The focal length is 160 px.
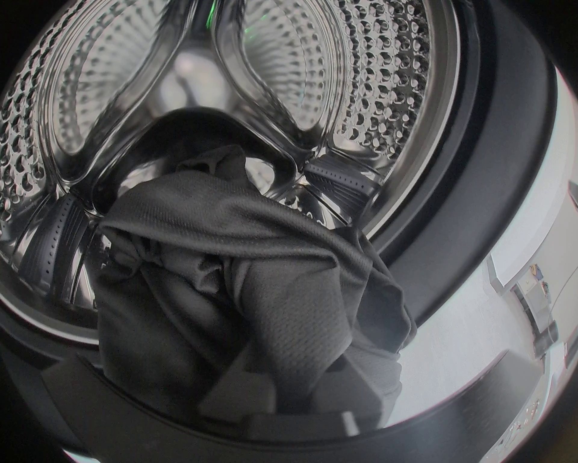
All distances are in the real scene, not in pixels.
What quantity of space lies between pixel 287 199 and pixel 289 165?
69 millimetres

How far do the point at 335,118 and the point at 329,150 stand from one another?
63mm

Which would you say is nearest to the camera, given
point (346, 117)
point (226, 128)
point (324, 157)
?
point (226, 128)

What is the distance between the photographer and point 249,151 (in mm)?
227

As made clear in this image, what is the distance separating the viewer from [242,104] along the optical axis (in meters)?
0.17

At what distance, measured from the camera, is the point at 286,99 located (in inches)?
7.95

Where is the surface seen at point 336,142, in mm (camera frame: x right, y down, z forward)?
(92, -173, 271)

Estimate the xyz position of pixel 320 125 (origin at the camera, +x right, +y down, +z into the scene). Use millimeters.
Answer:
(61, -205, 264)

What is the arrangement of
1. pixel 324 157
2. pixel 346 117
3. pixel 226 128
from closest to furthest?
pixel 226 128 < pixel 346 117 < pixel 324 157

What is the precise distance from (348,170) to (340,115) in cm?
11.5

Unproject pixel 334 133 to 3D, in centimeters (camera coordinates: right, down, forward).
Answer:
(8.9, -18.9, 26.4)

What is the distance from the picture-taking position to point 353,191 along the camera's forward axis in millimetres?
209

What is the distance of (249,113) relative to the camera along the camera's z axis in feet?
0.61

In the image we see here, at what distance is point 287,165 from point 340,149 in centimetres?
10.6

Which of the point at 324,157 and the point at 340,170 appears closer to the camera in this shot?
the point at 340,170

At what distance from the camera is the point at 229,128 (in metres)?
0.18

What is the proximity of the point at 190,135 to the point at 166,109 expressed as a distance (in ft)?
0.15

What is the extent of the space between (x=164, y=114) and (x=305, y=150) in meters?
0.24

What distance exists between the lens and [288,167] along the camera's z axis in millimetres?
292

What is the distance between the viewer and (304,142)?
273 millimetres

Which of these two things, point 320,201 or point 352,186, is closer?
point 352,186

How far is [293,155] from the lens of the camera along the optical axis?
0.915ft
